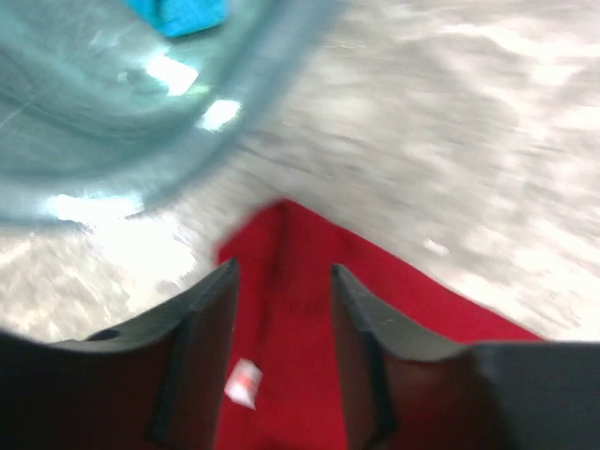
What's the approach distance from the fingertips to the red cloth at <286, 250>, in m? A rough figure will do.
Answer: Estimated 0.04 metres.
